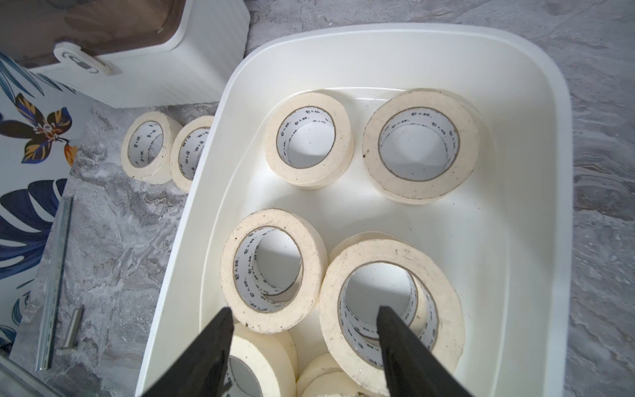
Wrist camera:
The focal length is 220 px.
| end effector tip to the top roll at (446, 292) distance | 6 inches |
